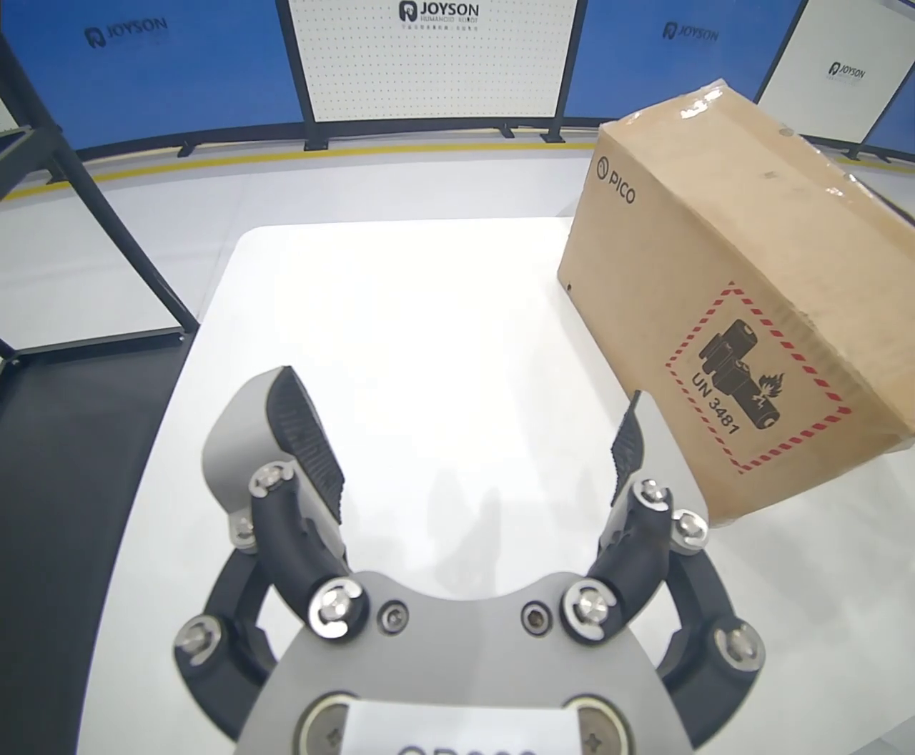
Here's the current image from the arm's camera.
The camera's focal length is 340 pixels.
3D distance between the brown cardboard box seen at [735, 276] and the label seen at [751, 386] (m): 0.068
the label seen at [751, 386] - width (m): 0.096
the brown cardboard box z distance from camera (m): 0.200
